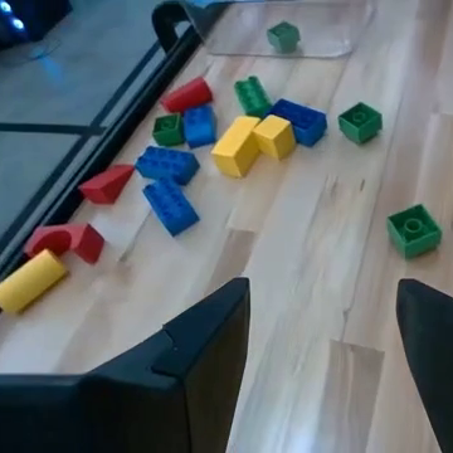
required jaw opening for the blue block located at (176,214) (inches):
1.2
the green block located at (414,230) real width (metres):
0.037
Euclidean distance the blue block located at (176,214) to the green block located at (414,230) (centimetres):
21.7
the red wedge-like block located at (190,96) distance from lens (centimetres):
50.4
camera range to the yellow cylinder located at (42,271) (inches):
14.8
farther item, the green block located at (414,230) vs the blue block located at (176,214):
blue block
